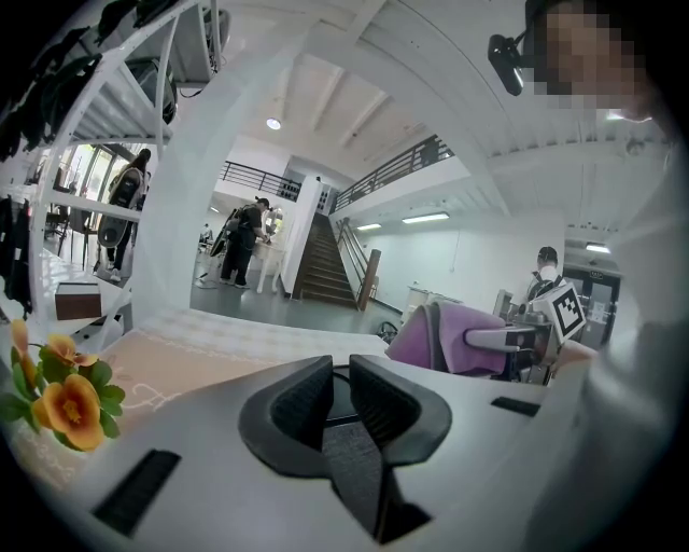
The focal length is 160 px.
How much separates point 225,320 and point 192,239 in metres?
0.579

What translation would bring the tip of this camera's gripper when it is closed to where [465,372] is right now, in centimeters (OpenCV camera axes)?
(16.4, 7.8, 6.1)

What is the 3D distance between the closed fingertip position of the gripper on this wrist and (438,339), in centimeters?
16.4

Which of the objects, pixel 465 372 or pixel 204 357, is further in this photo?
pixel 204 357

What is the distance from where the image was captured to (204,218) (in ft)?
2.246

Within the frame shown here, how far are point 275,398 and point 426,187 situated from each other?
10.836ft

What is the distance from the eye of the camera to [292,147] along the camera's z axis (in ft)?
15.446

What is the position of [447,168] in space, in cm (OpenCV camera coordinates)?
(173.6, -176.1, 205.7)

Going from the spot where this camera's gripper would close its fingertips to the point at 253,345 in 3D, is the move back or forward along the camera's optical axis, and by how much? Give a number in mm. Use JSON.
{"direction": "forward", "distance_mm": 257}

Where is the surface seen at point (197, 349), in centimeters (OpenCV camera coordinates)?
(-30.5, 15.6, 26.3)

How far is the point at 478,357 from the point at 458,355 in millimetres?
34

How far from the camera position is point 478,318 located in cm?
19.2

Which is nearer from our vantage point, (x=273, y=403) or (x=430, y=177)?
(x=273, y=403)

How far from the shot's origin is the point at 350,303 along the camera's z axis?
3533 millimetres

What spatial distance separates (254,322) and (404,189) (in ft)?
11.451

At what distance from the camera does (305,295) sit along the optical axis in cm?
307.6

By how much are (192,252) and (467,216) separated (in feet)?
13.477

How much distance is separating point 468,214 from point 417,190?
124.2 cm

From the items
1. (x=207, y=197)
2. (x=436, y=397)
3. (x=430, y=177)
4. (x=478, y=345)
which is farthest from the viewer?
(x=430, y=177)

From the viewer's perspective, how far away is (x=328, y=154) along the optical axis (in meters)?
5.016

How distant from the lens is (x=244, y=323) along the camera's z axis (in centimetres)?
45.3

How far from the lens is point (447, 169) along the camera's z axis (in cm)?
206.1

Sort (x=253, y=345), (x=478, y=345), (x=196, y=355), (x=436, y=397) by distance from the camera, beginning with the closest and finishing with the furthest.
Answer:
(x=436, y=397)
(x=478, y=345)
(x=196, y=355)
(x=253, y=345)

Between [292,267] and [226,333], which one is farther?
[292,267]

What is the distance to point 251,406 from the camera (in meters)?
0.054

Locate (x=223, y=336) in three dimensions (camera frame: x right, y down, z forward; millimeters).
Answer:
(-298, 153, 348)

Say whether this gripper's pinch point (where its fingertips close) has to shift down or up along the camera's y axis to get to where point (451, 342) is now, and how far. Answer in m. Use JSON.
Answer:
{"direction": "down", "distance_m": 0.036}
